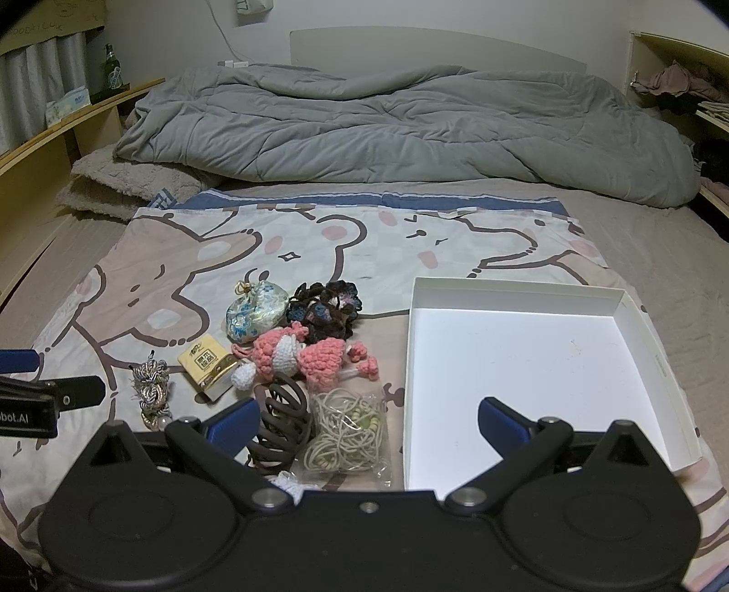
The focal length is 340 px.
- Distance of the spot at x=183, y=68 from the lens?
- 94.5 centimetres.
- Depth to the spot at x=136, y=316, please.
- 44.3 centimetres.
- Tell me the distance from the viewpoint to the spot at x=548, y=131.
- 76.5 centimetres.
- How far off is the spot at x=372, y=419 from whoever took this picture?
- 30.7 centimetres.
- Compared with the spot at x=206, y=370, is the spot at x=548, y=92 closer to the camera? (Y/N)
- N.
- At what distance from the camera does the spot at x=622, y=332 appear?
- 39.0 centimetres.
